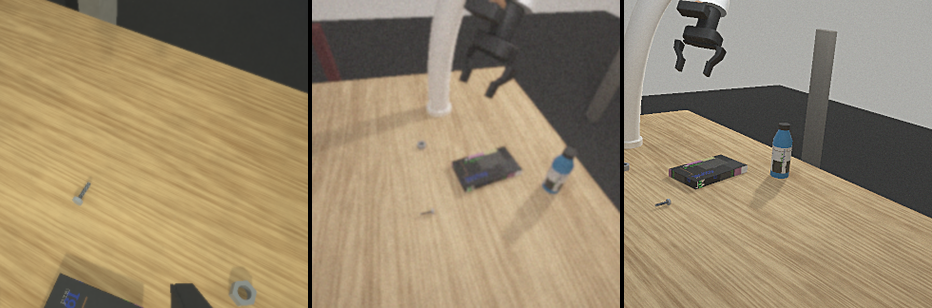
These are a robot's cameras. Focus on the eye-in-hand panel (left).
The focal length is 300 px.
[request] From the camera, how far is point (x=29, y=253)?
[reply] Close to 36.5 centimeters.
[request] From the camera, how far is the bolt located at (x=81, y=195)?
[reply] Close to 40.8 centimeters.
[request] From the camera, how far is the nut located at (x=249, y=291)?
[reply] Close to 36.9 centimeters.
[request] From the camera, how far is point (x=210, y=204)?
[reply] Close to 43.6 centimeters.
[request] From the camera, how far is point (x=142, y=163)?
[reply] Close to 46.0 centimeters.
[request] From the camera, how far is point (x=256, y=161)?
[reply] Close to 48.5 centimeters.
